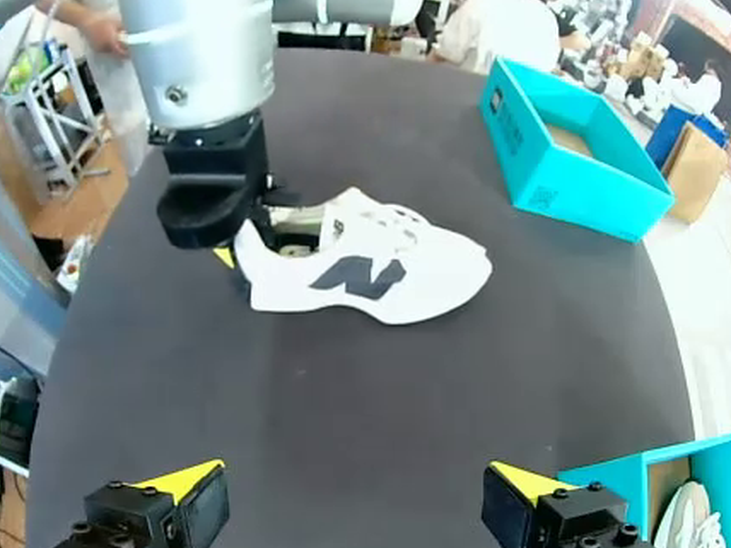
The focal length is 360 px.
less depth (the white shoe at pixel column 376, row 268 vs point column 634, row 239) - The white shoe at pixel column 376, row 268.
point column 480, row 374 range from camera - 15.2 in.
nearer the camera, point column 142, row 437 or point column 620, row 304 - Point column 142, row 437.
est. distance point column 393, row 75 to the white shoe at pixel column 376, row 268 - 25.8 in.
line length point column 142, row 437 to point column 593, row 132 - 41.3 in.
point column 393, row 75 z distance from camera - 31.3 in.
depth to point column 559, row 215 - 21.8 in.
point column 593, row 132 z distance from camera - 28.2 in.
